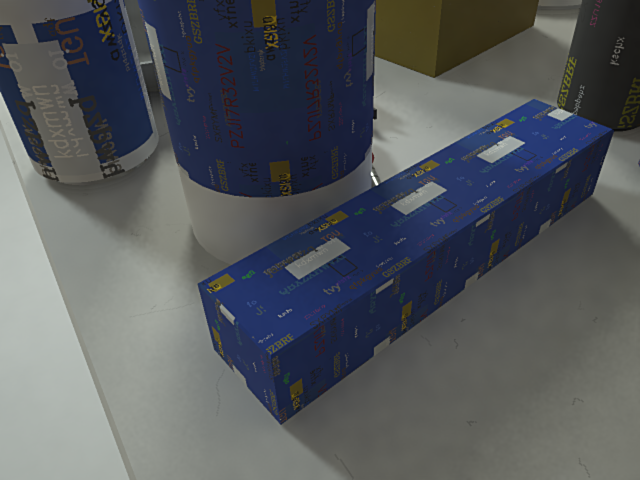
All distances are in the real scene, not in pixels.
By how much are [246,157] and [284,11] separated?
5.5 centimetres

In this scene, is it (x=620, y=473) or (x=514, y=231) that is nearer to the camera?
(x=620, y=473)

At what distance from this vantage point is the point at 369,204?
22.2cm

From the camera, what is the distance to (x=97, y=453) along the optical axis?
107.7 cm

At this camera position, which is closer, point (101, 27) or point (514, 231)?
point (514, 231)

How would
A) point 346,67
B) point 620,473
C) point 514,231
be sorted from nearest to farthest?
point 620,473 < point 346,67 < point 514,231

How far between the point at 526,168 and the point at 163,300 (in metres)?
0.160

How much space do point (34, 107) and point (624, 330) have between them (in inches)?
10.75

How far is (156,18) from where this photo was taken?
191 mm

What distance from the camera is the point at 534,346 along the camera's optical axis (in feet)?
0.700

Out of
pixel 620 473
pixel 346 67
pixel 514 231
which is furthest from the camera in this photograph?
pixel 514 231

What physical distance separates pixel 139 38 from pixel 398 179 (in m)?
0.289

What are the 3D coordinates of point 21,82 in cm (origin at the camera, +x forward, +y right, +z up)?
(26.2, -13.6, 7.2)

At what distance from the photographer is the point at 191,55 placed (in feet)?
0.625

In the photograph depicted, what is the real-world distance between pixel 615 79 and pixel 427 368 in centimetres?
20.0

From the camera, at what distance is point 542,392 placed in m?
0.198

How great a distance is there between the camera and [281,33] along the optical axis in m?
0.182

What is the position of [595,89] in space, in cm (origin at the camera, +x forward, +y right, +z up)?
(31.1, 15.0, 8.2)

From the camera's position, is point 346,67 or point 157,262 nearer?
point 346,67

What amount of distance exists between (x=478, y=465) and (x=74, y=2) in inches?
9.53

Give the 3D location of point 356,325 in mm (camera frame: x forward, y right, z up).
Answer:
(192, 12, -29)

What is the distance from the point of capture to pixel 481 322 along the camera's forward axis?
22.3cm

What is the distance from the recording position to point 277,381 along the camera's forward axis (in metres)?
0.177
